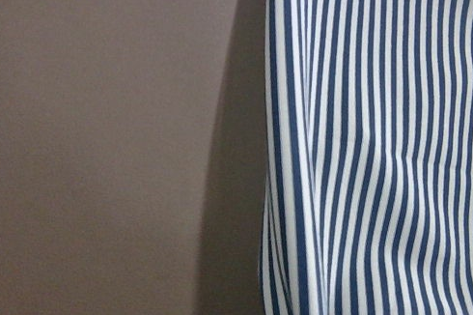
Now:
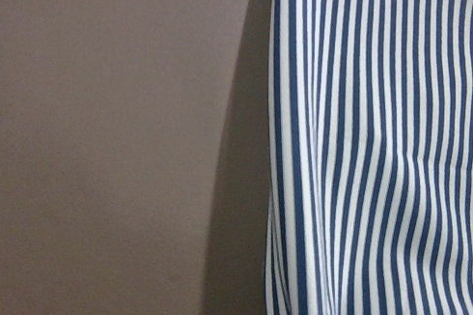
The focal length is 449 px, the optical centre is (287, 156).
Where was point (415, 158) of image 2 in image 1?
[404, 158]
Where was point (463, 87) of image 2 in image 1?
[454, 87]
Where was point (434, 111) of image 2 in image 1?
[427, 108]
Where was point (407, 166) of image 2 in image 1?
[396, 165]
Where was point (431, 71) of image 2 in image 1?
[423, 69]
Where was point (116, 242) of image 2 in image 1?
[106, 240]
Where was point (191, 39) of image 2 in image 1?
[181, 38]
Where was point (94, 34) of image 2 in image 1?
[84, 34]
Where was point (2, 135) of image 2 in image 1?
out of view
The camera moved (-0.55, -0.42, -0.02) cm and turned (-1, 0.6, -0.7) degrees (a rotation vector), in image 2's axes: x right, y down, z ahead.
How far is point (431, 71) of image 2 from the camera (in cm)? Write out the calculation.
Match in image 1: (423, 69)
Lens distortion: small
With the camera's turn undone = (423, 69) rotated by (1, -0.6, 0.7) degrees = (419, 63)
Parallax in x = 419 − 431 = -12 px
Pixels from centre = 419 − 287 = 132 px
Depth = (focal length × move right − pixels from centre × move ahead) ÷ parallax = (449 × (-0.55) − 132 × (-0.02)) ÷ (-12) = (-246.95 − (-2.64)) ÷ (-12) = -244.31 ÷ (-12) = 20.4 cm
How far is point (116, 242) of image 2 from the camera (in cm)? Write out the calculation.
Match in image 1: (106, 240)
Lens distortion: small
With the camera's turn undone = (106, 240) rotated by (1, -0.6, 0.7) degrees = (100, 230)
Parallax in x = 100 − 116 = -16 px
Pixels from centre = 100 − 287 = -187 px
Depth = (focal length × move right − pixels from centre × move ahead) ÷ parallax = (449 × (-0.55) − (-187) × (-0.02)) ÷ (-16) = (-246.95 − 3.74) ÷ (-16) = -250.69 ÷ (-16) = 15.7 cm
